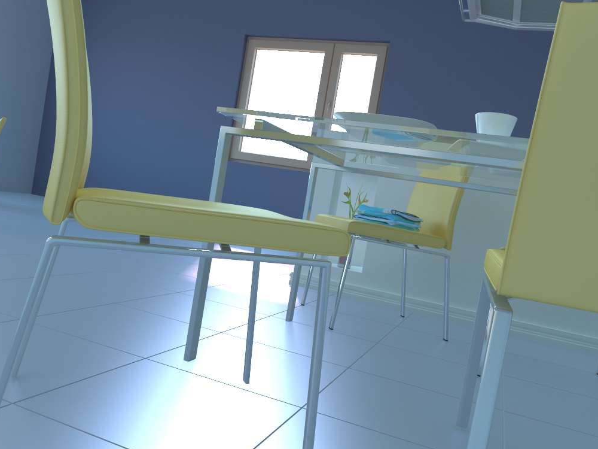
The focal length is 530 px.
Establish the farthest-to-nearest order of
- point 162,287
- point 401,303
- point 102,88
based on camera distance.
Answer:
point 102,88
point 401,303
point 162,287

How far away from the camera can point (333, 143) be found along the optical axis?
1123 millimetres

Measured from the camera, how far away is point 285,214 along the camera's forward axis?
508 centimetres

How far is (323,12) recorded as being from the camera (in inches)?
196

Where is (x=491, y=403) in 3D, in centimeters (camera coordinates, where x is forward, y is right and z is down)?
(69, 25, 23)

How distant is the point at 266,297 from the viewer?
220 cm

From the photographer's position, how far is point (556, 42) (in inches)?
25.7

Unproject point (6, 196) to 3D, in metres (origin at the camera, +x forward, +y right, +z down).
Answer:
(5.21, -2.88, -0.27)

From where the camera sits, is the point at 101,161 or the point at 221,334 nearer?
the point at 221,334

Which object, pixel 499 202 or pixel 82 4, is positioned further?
pixel 82 4

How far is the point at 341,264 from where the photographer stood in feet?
8.53

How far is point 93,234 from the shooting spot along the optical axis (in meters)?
3.36

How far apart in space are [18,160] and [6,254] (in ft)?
14.3

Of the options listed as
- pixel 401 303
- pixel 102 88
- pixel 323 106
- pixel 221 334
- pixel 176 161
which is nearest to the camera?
pixel 221 334

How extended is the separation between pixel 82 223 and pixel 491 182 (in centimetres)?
203

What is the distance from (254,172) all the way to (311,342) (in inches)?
147

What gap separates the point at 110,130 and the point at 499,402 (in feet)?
17.7

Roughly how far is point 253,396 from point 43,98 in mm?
6109

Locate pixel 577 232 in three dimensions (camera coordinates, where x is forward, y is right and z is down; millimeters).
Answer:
(666, 350, 10)

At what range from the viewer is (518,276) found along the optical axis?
695 millimetres

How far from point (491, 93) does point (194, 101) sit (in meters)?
2.89

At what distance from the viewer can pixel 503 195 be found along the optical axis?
2331 mm

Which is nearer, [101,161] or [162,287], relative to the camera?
[162,287]
